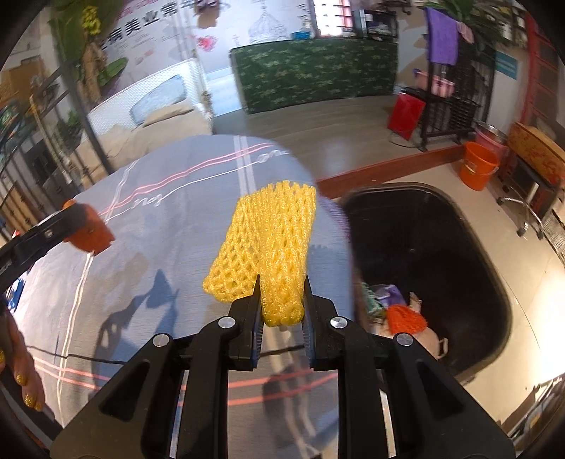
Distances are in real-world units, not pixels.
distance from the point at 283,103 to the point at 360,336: 2323 millimetres
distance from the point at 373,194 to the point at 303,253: 264 millimetres
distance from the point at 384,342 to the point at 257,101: 2292 millimetres
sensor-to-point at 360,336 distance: 67 millimetres
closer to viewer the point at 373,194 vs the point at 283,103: the point at 373,194
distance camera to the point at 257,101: 1911 millimetres
